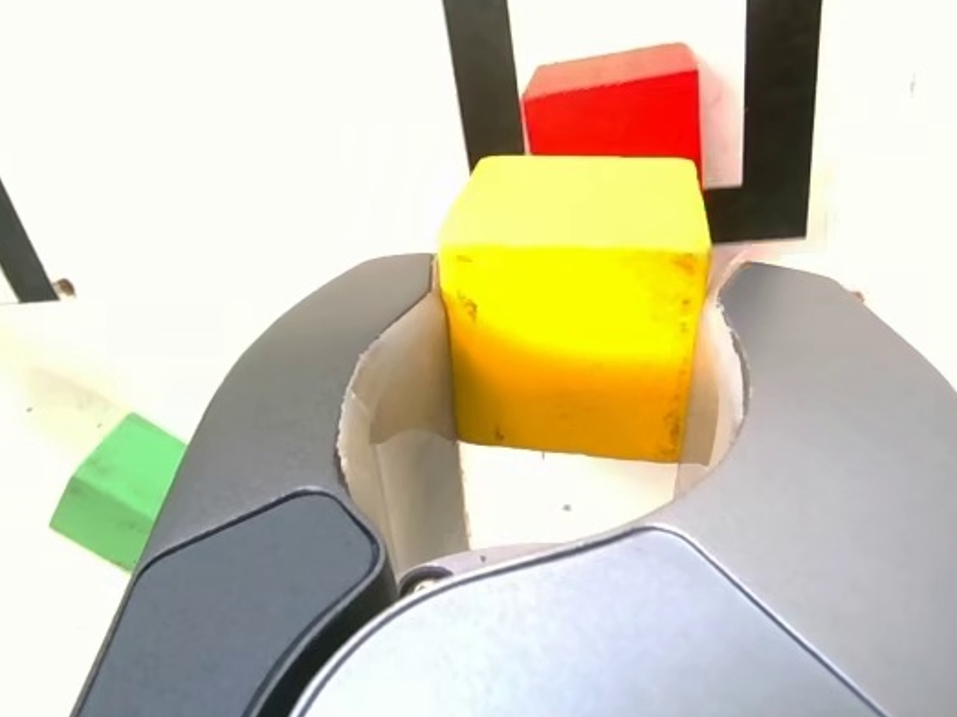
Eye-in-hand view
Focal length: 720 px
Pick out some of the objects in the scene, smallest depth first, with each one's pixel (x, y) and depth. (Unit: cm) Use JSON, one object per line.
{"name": "red block", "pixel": [644, 101], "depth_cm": 16.6}
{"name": "green block", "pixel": [112, 501], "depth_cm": 27.0}

